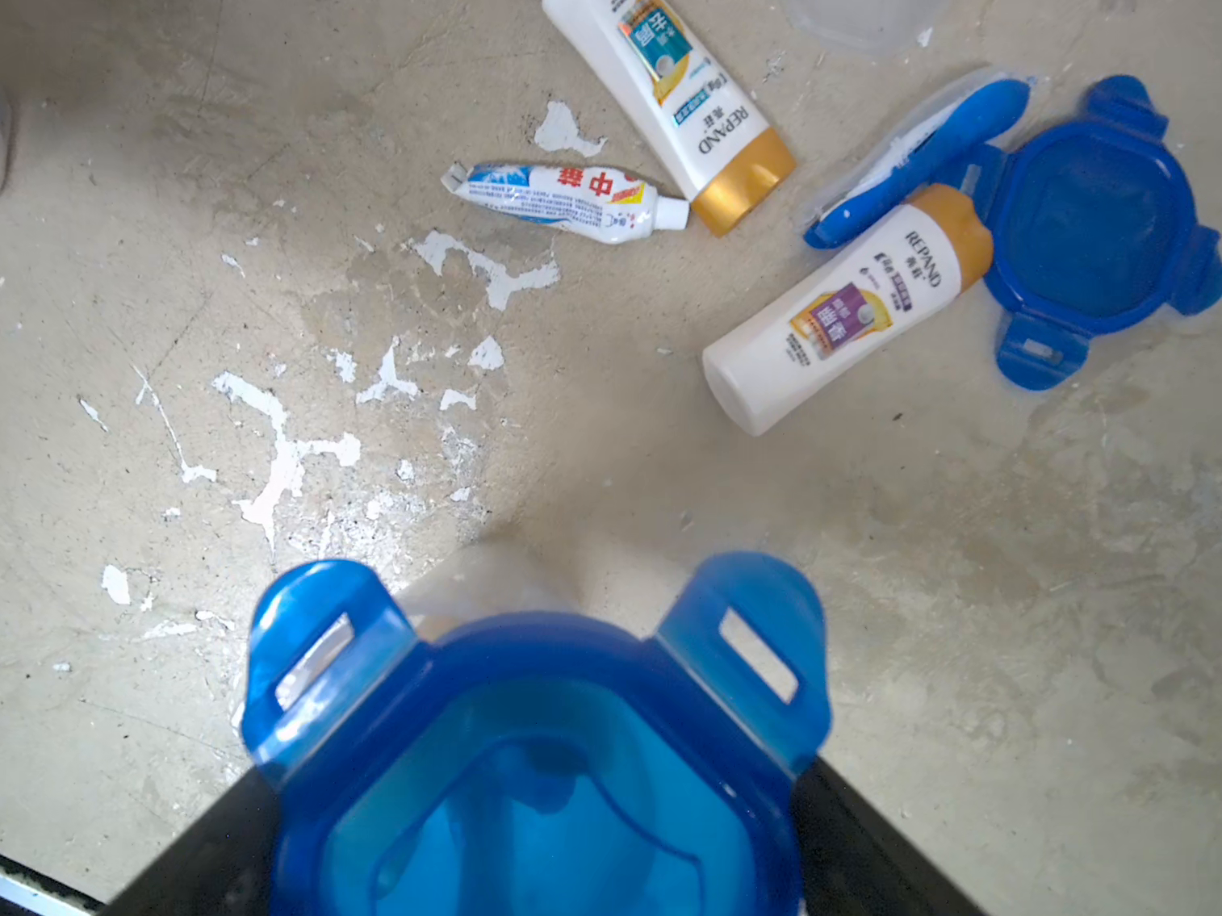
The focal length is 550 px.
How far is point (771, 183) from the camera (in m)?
0.22
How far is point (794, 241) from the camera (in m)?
0.24
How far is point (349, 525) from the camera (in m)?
0.24
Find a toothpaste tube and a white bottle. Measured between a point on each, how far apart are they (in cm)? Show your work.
Toothpaste tube: at (608, 206), depth ~ 23.0 cm
White bottle: at (926, 249), depth ~ 21.5 cm
Difference across the image ~ 12.5 cm
Depth difference = 23.0 - 21.5 = 1.5 cm
Total distance = sqrt(difference across the image**2 + depth difference**2) = sqrt(12.5**2 + 1.5**2) = 12.6 cm
